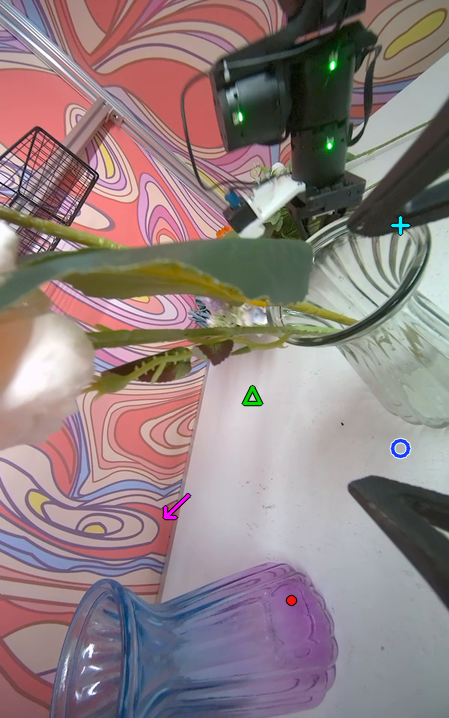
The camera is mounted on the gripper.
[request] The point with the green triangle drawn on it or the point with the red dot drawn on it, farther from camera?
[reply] That would be the point with the green triangle drawn on it.
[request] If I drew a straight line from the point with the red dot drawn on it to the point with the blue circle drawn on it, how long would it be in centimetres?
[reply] Roughly 18.6cm in a straight line.
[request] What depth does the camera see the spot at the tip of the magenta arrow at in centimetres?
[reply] 51.5cm or so.
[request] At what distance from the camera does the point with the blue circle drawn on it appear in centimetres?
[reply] It's roughly 27.6cm from the lens.
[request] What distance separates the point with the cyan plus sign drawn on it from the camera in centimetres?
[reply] Estimated at 8.8cm.
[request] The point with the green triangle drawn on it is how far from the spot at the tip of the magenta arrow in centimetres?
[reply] That's roughly 30.6cm.
